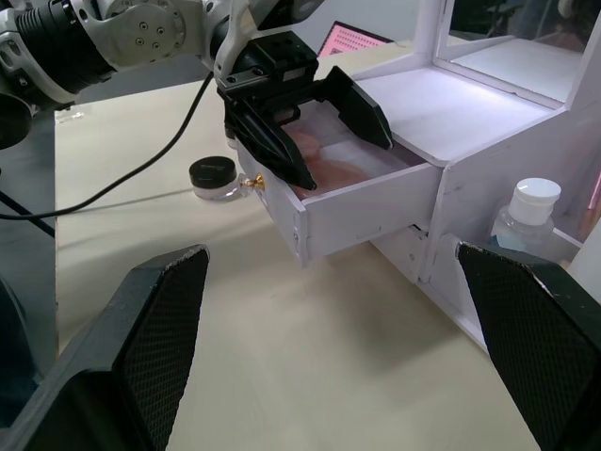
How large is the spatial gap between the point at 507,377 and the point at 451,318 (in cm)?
21.1

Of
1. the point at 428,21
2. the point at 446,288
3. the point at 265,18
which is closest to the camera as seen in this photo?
the point at 265,18

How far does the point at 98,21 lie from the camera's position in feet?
0.780

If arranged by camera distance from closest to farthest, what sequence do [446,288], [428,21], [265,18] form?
[265,18], [446,288], [428,21]

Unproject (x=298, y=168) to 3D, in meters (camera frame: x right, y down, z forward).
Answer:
(-0.001, -0.034, 0.219)

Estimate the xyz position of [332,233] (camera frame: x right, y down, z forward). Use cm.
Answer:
(2.0, 0.4, 23.1)

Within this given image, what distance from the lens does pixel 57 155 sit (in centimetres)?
49.9

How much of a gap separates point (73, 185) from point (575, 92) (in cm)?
50.3

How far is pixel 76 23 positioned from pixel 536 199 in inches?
12.11

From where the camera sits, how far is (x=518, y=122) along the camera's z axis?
0.857 ft

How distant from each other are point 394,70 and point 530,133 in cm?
15.6

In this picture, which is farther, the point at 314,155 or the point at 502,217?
the point at 314,155

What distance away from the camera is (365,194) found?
224 millimetres

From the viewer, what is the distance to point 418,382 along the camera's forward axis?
0.808ft

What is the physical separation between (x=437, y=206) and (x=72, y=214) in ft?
1.228

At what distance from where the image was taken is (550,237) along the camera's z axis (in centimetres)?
21.6

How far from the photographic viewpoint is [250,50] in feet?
0.780

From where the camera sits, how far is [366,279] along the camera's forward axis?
31.4 centimetres

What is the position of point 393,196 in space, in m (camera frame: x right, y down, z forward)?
(0.059, -0.019, 0.237)

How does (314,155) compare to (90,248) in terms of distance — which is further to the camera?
(90,248)

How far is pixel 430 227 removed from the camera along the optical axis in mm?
260

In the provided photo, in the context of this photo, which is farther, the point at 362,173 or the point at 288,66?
the point at 362,173

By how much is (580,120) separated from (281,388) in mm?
291
